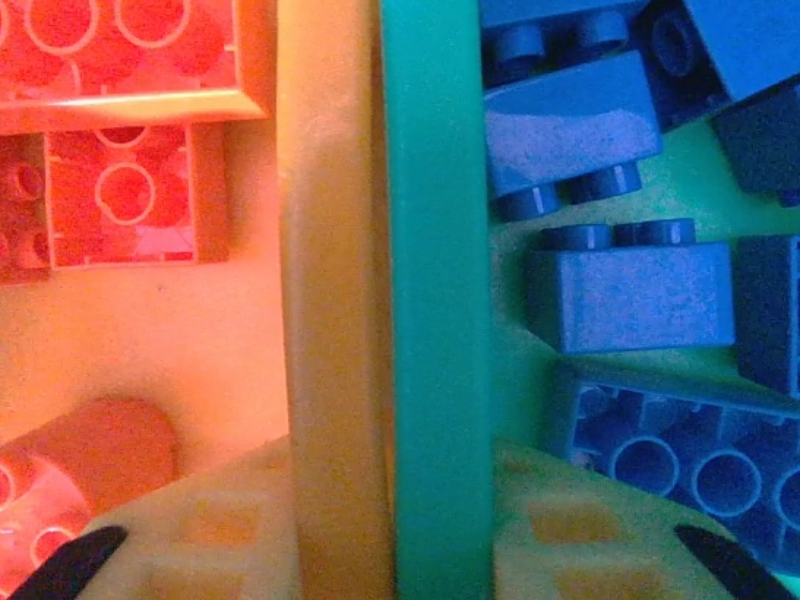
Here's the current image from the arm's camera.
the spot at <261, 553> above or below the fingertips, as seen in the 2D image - below
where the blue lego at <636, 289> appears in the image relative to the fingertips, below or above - above
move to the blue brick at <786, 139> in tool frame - 2.7 in right / 1.8 in up / 1.2 in forward
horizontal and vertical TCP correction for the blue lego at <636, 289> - 1.6 in right / 1.0 in up
